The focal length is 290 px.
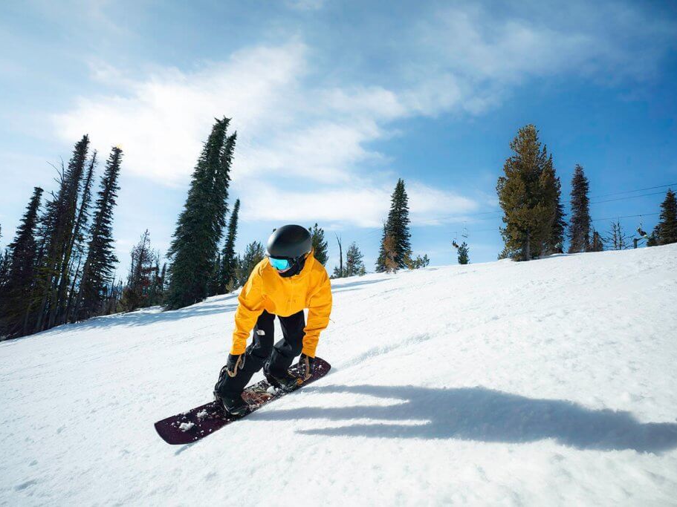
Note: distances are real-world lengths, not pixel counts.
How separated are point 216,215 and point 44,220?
16.3 meters

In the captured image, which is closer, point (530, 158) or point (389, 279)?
point (389, 279)

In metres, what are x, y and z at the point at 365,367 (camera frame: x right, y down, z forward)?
(0.36, 1.51, 3.87)

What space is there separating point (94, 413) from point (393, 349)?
13.7 ft

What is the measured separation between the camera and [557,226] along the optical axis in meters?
38.0

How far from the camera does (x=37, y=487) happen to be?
7.62 ft

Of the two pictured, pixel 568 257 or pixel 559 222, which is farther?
pixel 559 222

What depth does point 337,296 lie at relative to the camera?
1333 centimetres

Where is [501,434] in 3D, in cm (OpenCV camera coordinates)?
(112, 125, 204)

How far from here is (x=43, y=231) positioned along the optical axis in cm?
2870

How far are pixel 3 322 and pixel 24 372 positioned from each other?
2469 cm

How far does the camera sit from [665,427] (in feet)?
6.07

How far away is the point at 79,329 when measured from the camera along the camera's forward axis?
16.0m

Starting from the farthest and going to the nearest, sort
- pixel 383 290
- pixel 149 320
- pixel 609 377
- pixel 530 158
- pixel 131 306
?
pixel 131 306 > pixel 530 158 > pixel 149 320 > pixel 383 290 > pixel 609 377

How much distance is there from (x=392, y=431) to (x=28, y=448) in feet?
12.7

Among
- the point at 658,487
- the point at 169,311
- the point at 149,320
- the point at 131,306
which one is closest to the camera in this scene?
the point at 658,487

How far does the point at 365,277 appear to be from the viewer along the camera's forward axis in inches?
915

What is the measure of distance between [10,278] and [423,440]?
41928 millimetres

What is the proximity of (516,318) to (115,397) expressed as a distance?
6.16 metres

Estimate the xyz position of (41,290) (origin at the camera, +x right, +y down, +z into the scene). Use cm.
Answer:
(-2317, 292, 2201)

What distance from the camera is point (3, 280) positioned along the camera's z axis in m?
31.7

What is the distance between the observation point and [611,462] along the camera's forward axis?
1624 mm

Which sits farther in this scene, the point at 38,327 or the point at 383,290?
the point at 38,327
